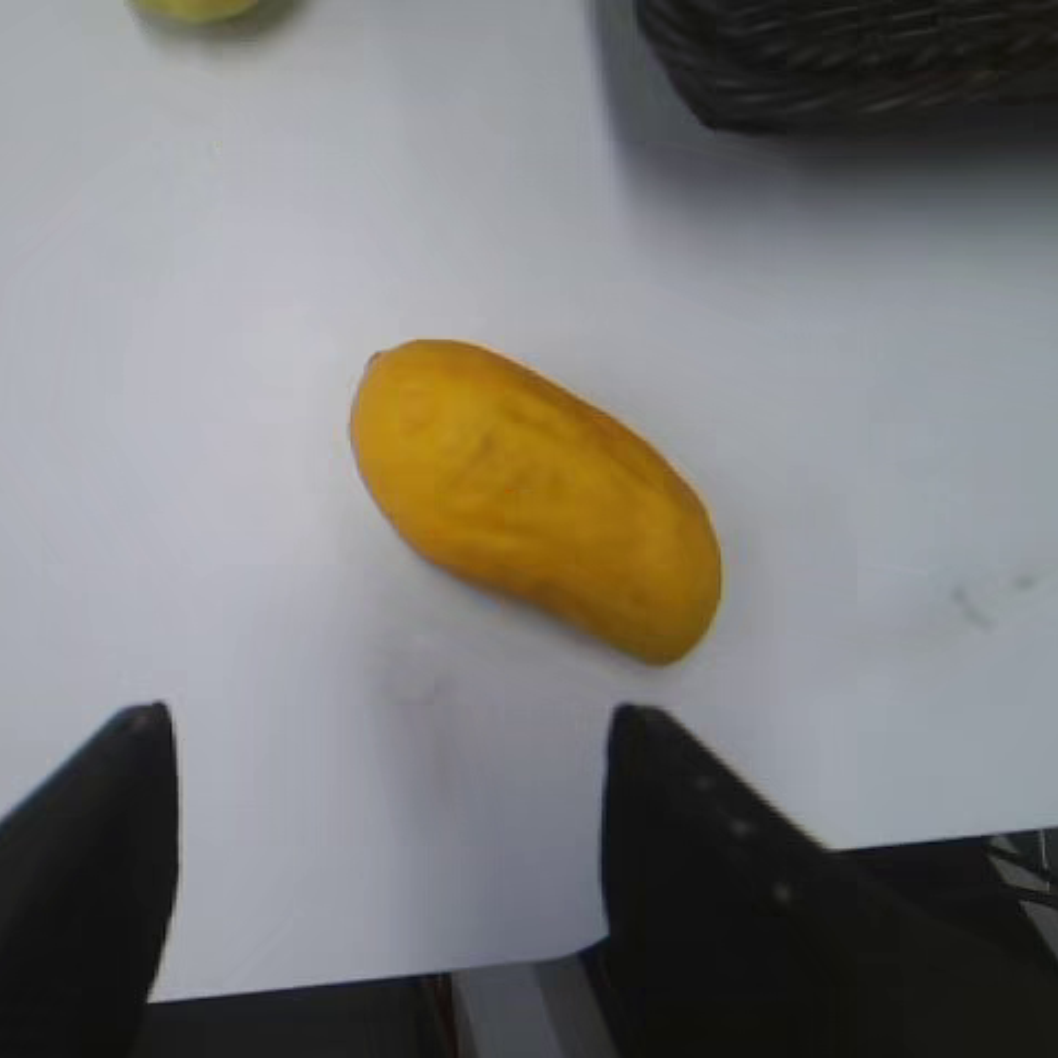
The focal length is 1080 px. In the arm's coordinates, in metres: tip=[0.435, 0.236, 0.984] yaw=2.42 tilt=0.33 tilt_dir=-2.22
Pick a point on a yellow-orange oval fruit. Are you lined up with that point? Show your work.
Yellow-orange oval fruit: pixel (508, 479)
Spot straight below the gripper: (394, 576)
Offset right in the image ≈ 0.030 m
Offset up in the image ≈ 0.032 m
Image right, in the arm's axes = (cos(yaw), sin(yaw)) = (cos(2.42), sin(2.42)) = (-0.751, 0.661)
Image up, in the arm's axes = (-sin(yaw), cos(yaw)) = (-0.661, -0.751)
Move = offset right × image right + offset up × image up = 0.030 × (-0.751, 0.661) + 0.032 × (-0.661, -0.751) = (-0.044, -0.004) m
Target = tip + move = (0.435, 0.236) + (-0.044, -0.004) = (0.391, 0.232) m
Distance to move = √((-0.044)² + (-0.004)²) = 0.044 m
Lined up (within 0.02 m)? 0.044 ≥ 0.02, so no
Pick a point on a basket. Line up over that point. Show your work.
Basket: pixel (752, 65)
Spot straight below the gripper: (394, 576)
Offset right in the image ≈ 0.079 m
Offset up in the image ≈ 0.125 m
Image right, in the arm's axes = (cos(yaw), sin(yaw)) = (cos(2.42), sin(2.42)) = (-0.751, 0.661)
Image up, in the arm's axes = (-sin(yaw), cos(yaw)) = (-0.661, -0.751)
Move = offset right × image right + offset up × image up = 0.079 × (-0.751, 0.661) + 0.125 × (-0.661, -0.751) = (-0.142, -0.042) m
Target = tip + move = (0.435, 0.236) + (-0.142, -0.042) = (0.293, 0.194) m
Distance to move = √((-0.142)² + (-0.042)²) = 0.148 m
Lined up to begin with (within 0.02 m)? 0.148 ≥ 0.02, so no
